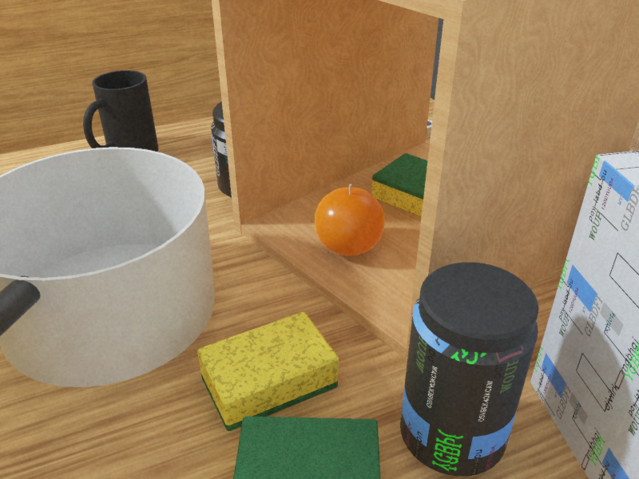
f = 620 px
more distant: the sponge near column 267, row 369 or the pot near column 95, row 233 ... The pot
the mug near column 122, row 112 to the pot near column 95, row 233 straight line ... 19.8cm
depth of the jar near column 466, row 366 ... 36.7cm
camera depth of pixel column 25, row 105 ... 97.5cm
pixel column 592, row 322 or pixel column 418, row 60 farther away ... Pixel column 418, row 60
camera-to-mug near column 122, row 112 distance ... 76.5cm
pixel column 461, row 376 depth estimate ... 37.3cm
